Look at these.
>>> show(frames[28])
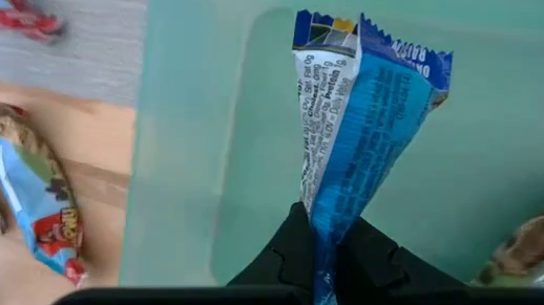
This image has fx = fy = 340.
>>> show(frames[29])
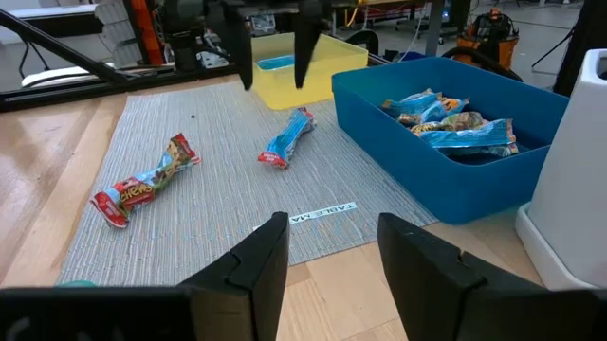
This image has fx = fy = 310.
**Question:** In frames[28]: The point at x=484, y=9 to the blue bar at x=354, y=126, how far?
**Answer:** 12.3 cm

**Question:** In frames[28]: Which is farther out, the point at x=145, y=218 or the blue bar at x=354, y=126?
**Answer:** the point at x=145, y=218

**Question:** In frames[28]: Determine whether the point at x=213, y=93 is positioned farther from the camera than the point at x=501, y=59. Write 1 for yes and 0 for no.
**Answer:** 1

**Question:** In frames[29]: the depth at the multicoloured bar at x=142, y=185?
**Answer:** 30.7 cm

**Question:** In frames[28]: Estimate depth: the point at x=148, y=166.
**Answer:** 22.1 cm

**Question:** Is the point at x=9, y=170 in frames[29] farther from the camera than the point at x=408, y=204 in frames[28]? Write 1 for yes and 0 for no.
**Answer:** 1

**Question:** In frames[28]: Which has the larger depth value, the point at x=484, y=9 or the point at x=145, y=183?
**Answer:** the point at x=145, y=183

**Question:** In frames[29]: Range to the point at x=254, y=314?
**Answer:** 5.9 cm

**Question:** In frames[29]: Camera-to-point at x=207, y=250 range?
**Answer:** 26.0 cm

